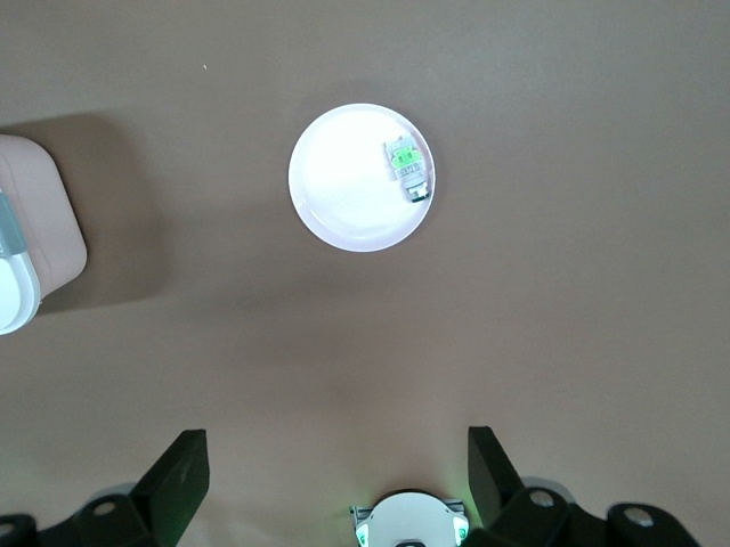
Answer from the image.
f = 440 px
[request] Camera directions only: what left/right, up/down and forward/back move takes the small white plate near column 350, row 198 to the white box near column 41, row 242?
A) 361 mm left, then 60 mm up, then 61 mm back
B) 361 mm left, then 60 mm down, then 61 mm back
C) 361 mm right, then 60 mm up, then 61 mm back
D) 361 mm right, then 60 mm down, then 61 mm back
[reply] B)
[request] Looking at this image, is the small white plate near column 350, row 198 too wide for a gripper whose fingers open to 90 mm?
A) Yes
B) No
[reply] A)
